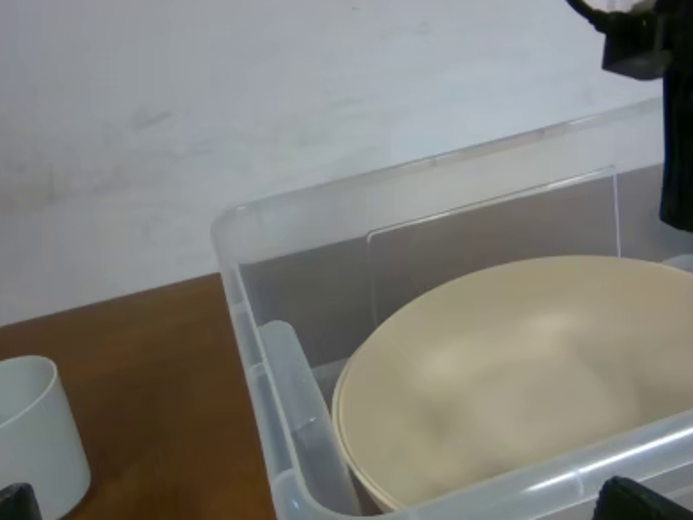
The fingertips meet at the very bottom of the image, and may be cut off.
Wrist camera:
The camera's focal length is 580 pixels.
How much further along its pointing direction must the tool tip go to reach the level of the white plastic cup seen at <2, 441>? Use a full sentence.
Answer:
Projected onto the approach axis, the distance from the fingertips to the white plastic cup seen at <2, 441> comes to 16 centimeters.
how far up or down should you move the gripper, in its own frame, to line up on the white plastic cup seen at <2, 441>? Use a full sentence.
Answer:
In the tool frame, the vertical correction needed to align with the white plastic cup seen at <2, 441> is 12 centimeters down.
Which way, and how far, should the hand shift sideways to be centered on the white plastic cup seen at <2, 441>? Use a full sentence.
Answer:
Compared with the fingertips, the white plastic cup seen at <2, 441> sits off to the side by 17 centimeters left.
